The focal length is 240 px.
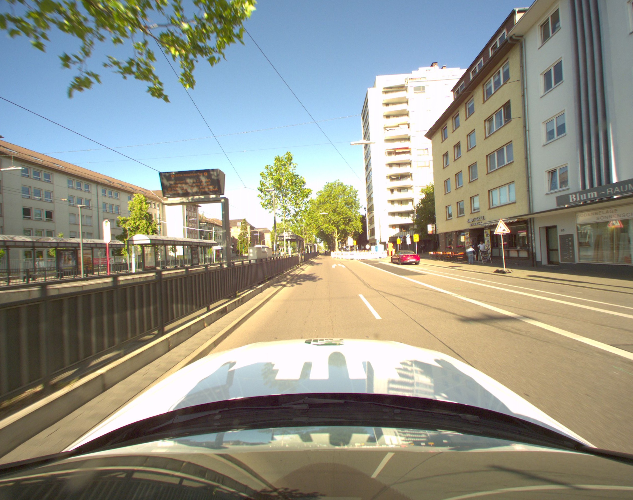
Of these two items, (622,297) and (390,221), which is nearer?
(622,297)

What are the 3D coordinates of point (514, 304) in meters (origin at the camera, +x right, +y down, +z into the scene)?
(5.10, 1.46, 6.23)

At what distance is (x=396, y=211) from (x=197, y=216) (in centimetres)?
5995

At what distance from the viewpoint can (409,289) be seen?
8716 millimetres

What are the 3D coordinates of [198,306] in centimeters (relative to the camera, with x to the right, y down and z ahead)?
(-238, 112, 461)

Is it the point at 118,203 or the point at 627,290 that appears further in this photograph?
the point at 118,203

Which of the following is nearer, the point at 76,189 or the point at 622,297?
the point at 622,297

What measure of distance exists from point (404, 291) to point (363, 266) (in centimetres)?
1285

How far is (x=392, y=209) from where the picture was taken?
51727 mm

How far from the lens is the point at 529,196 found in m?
14.6

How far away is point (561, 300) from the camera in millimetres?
6619

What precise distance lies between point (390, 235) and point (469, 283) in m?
42.9

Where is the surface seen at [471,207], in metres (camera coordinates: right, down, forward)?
(13.11, -3.55, 20.67)

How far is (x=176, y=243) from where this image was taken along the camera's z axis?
20.9 meters

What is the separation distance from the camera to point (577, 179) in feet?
38.5

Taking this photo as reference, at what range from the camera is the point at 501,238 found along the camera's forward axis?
18.5 m

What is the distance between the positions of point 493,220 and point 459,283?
33.0 ft

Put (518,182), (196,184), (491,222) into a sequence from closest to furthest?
(196,184)
(518,182)
(491,222)

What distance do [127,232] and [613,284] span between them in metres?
60.7

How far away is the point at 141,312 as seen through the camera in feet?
10.5

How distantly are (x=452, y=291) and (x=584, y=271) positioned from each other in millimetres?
8253

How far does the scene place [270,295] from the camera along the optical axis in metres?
7.80

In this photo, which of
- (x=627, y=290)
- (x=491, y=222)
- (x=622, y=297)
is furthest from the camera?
(x=491, y=222)
